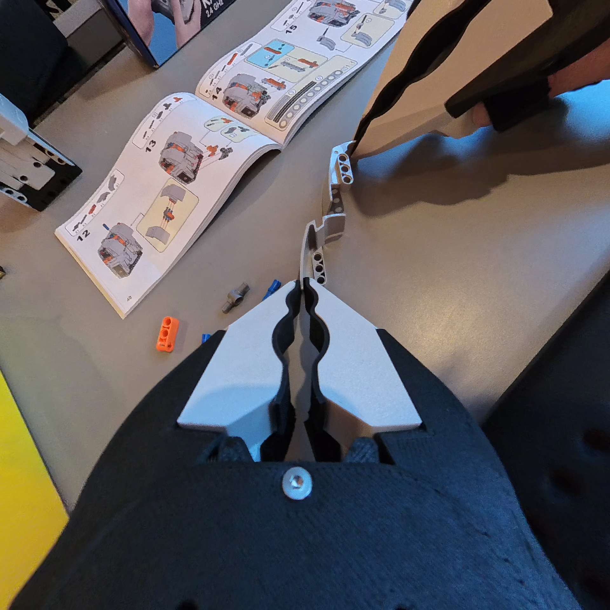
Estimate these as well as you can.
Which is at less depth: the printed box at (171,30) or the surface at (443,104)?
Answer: surface at (443,104)
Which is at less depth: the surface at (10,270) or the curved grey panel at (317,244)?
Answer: curved grey panel at (317,244)
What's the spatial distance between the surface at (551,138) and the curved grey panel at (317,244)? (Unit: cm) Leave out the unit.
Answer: 16.4
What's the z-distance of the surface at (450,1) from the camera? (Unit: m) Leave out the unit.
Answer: 0.120
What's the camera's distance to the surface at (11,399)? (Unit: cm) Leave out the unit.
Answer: 18.7
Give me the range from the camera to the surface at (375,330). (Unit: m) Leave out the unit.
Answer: 0.095
